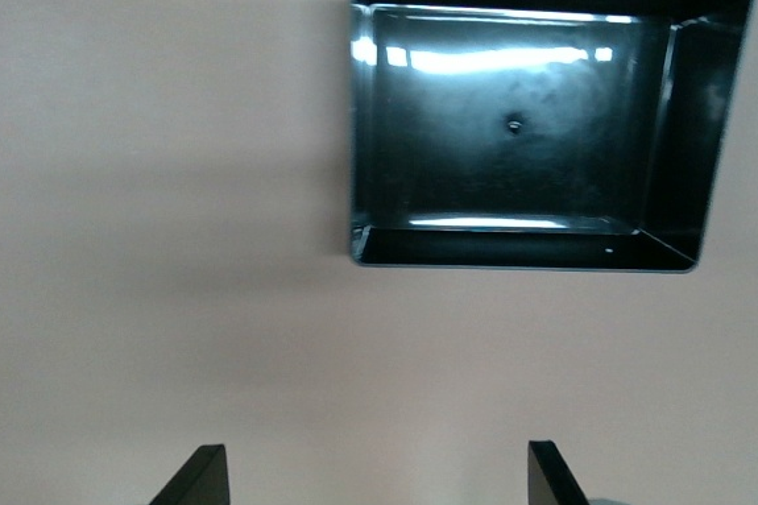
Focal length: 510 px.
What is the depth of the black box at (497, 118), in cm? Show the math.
Actual size ≈ 34.2 cm
Edges: (353, 114), (725, 126)
Size in the image = √((725 - 353)² + (126 - 114)²) = 372 px
Depth = focal length · actual size / size in the image = 510 · 34.2 / 372 = 46.9 cm
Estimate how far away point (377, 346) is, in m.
0.594
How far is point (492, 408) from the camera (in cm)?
62.3
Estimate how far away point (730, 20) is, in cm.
43.1
